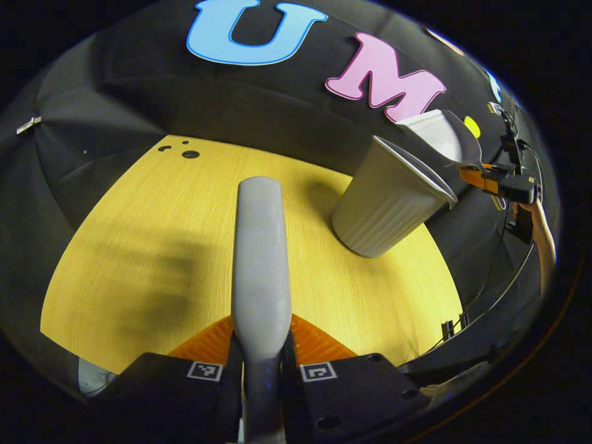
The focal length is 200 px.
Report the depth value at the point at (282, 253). 5.0 in.
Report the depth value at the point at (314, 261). 15.3 in.
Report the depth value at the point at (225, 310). 9.8 in.
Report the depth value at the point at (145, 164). 16.3 in.
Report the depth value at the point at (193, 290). 9.8 in.
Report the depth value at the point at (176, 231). 12.3 in.
